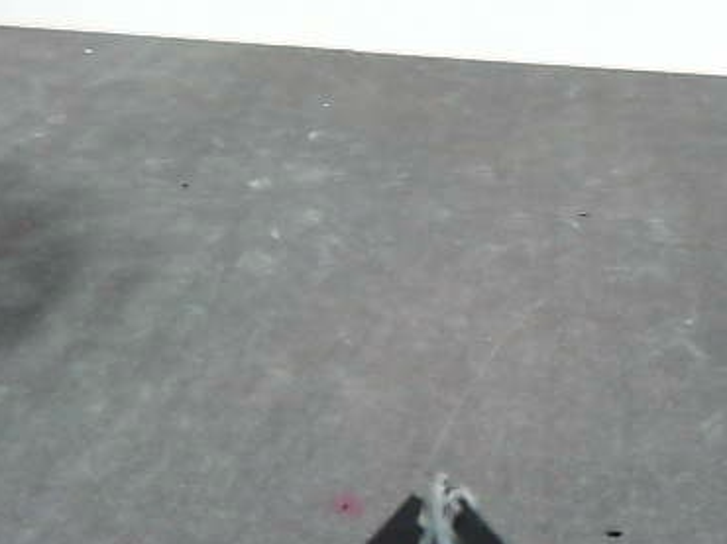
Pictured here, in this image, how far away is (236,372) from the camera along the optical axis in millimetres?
362

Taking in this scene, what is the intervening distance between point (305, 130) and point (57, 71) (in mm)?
213

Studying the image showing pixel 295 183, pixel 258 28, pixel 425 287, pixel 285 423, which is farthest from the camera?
pixel 258 28

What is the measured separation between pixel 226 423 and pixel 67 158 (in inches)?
11.01

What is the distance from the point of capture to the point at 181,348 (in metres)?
0.376

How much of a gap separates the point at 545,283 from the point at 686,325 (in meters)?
0.070

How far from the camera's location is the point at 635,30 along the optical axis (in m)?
0.719

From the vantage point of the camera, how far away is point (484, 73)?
719 millimetres

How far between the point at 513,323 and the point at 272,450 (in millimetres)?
133

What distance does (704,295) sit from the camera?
417 millimetres

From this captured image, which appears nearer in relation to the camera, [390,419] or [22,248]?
[390,419]

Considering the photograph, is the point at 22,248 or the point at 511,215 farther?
the point at 511,215

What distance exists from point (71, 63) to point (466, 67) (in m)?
0.304

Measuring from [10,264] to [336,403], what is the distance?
19.0 centimetres

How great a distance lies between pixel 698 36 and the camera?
28.07 inches

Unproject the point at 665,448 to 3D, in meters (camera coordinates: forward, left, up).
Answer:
(0.318, -0.112, -0.066)

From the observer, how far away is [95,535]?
285 mm

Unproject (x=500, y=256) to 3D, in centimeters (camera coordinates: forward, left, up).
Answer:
(45.0, -7.0, 0.8)

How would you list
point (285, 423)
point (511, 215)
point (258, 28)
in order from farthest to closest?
point (258, 28), point (511, 215), point (285, 423)

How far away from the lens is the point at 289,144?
57.8cm

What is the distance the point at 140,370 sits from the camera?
1.192ft

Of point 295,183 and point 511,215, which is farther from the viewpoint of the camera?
point 295,183

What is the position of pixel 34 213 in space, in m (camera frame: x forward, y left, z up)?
(0.487, 0.171, 0.030)
